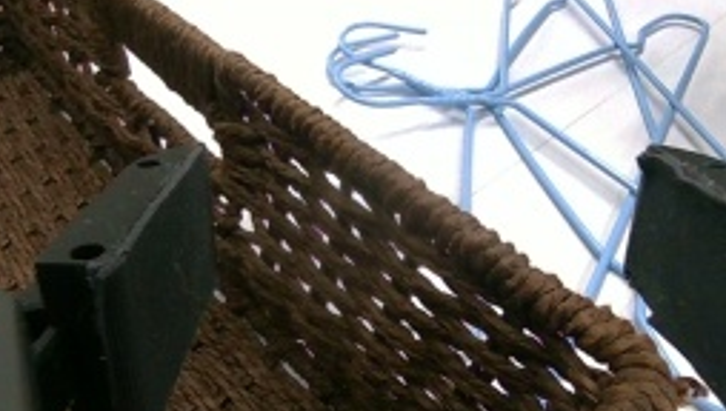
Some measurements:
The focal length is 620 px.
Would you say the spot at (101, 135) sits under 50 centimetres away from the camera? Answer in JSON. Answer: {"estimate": true}
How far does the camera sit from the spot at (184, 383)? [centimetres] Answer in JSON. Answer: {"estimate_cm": 22.8}
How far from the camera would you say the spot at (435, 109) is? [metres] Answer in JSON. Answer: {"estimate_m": 0.367}
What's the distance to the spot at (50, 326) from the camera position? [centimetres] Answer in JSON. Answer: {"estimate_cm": 7.8}
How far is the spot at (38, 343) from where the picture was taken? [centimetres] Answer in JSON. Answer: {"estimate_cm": 7.5}
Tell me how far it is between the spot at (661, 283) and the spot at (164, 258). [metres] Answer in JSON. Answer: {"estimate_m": 0.081}
